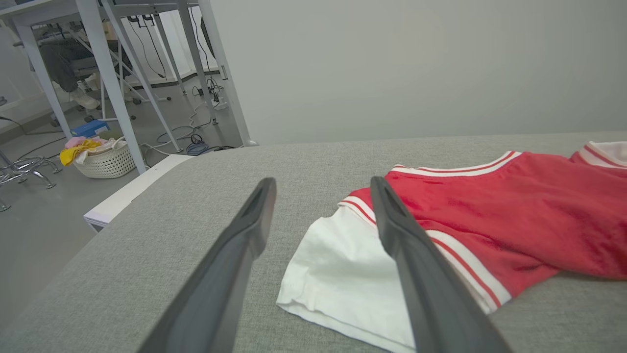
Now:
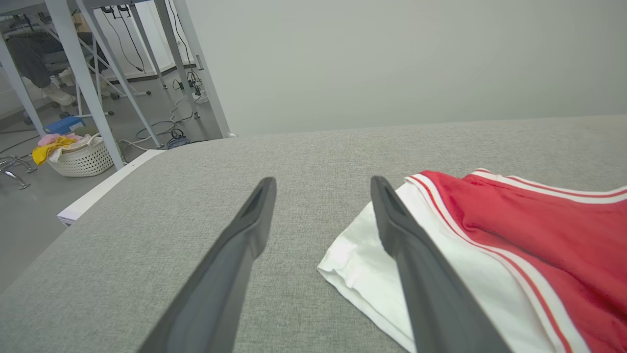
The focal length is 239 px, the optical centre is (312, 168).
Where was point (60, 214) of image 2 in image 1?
[86, 215]
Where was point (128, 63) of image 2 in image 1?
[150, 70]
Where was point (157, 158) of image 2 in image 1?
[184, 164]
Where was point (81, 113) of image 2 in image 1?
[105, 117]
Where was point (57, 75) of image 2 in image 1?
[83, 80]
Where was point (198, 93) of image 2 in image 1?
[216, 99]
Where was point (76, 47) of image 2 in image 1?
[106, 54]
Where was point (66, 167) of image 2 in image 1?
[90, 169]
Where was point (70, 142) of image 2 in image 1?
[95, 145]
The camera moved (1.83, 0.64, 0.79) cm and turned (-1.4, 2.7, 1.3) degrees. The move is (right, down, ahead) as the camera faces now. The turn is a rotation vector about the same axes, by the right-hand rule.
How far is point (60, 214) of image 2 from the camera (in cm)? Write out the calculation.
In image 1: (86, 215)
Lens distortion: too large to triangulate
Depth ≈ 60.7 cm
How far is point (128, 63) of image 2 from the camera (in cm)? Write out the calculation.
In image 1: (150, 70)
Lens distortion: small
Without the rotation = (150, 70) rotated by (1.4, -2.7, -1.3) degrees = (129, 64)
Shift in x = 129 − 128 = 1 px, too small to triangulate
Depth ≈ 225.6 cm
